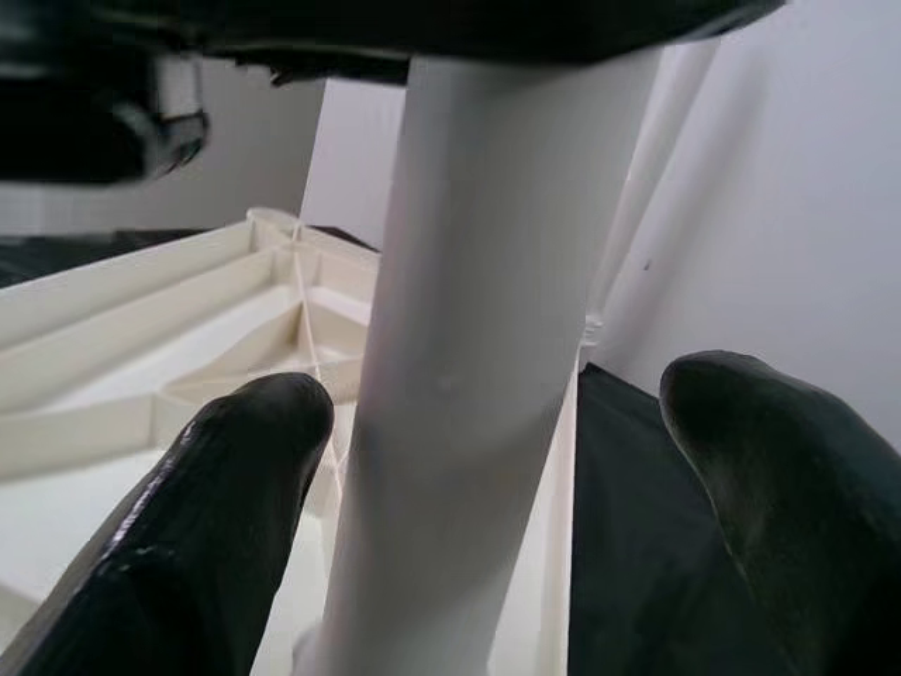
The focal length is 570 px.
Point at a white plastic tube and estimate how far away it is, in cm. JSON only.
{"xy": [514, 155], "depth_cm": 7.4}
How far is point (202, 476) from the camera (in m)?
0.063
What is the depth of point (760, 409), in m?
0.077
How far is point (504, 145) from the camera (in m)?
0.074
